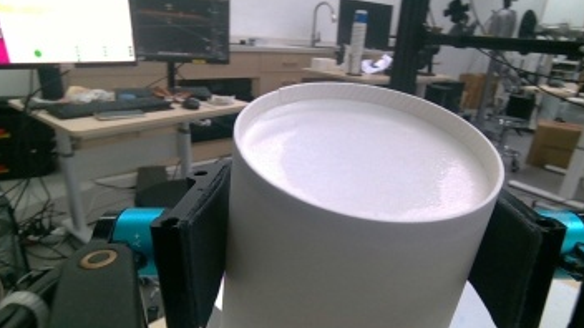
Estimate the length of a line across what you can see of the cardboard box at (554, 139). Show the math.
Actual size ≈ 35.7 cm
Opposite edges: (549, 164), (559, 122)
Apparent size = √((559 − 549)² + (164 − 122)²) = 43 px
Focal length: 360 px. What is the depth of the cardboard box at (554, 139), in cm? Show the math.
Depth = focal length × actual size ÷ apparent size = 360 × 35.7 ÷ 43 = 298.9 cm
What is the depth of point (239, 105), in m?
1.670
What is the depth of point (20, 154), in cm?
218.3
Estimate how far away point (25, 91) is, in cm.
225.7
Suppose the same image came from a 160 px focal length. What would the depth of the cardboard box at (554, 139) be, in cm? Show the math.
Depth = focal length × actual size ÷ apparent size = 160 × 35.7 ÷ 43 = 132.8 cm
